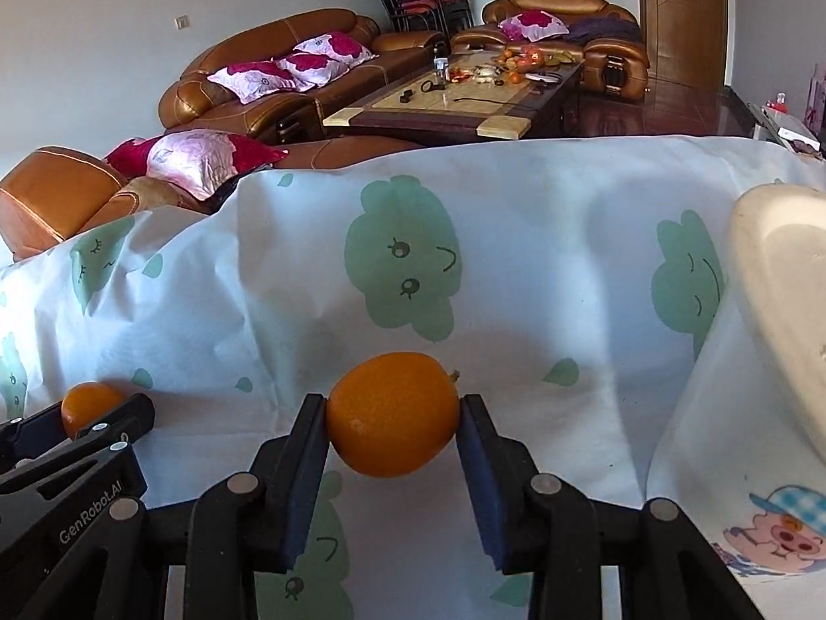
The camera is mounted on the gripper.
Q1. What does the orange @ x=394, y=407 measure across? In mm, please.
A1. Somewhere near 38 millimetres.

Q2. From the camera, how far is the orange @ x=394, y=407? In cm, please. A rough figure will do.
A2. Around 11 centimetres.

